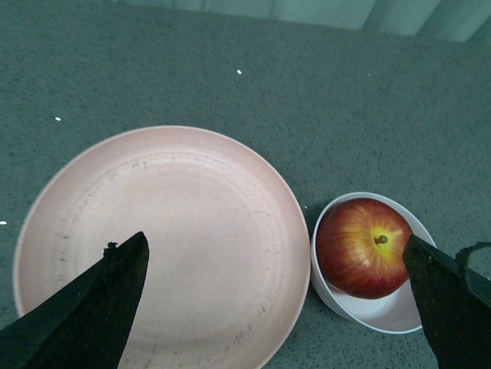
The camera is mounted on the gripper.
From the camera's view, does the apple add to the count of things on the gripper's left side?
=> No.
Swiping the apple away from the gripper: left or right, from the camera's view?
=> Right.
